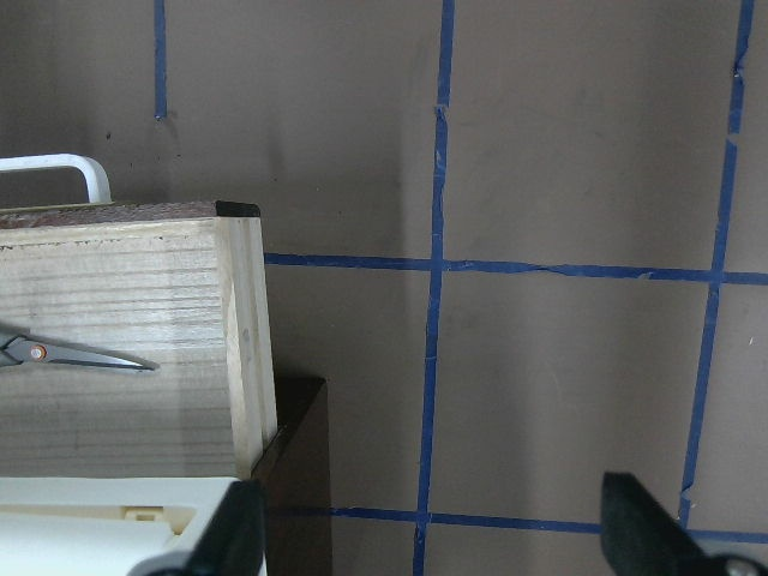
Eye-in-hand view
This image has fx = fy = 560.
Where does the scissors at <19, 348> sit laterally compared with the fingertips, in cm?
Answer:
left 27.3
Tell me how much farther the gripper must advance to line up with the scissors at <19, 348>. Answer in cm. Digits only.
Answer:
23.3
